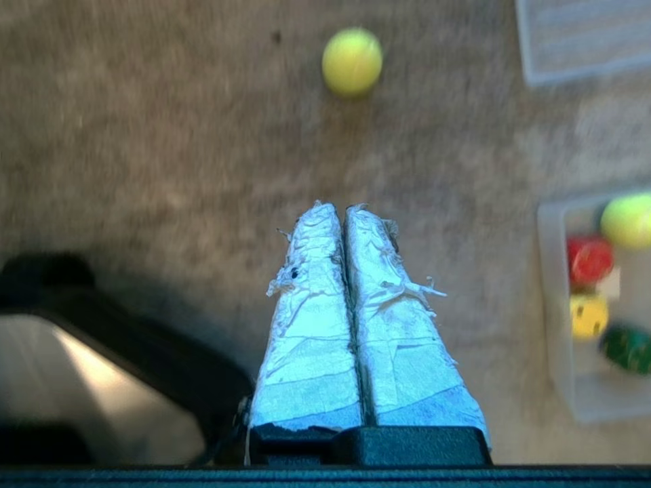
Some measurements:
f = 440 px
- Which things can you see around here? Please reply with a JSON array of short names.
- ["tennis ball on the floor", "translucent bin", "ball in the bin", "red object in the bin", "yellow object with dark dots", "dark green object", "flat translucent ribbed tray or lid", "black-edged object at lower left", "taped gripper fingers"]
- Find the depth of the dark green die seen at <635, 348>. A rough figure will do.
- About 56 centimeters.
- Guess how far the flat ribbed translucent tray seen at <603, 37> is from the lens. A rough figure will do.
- About 53 centimeters.
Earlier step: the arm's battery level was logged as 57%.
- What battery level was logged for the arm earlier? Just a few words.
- 57%
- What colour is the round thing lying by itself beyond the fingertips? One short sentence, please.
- It is yellow-green.
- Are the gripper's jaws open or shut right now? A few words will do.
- Shut, fingers together.
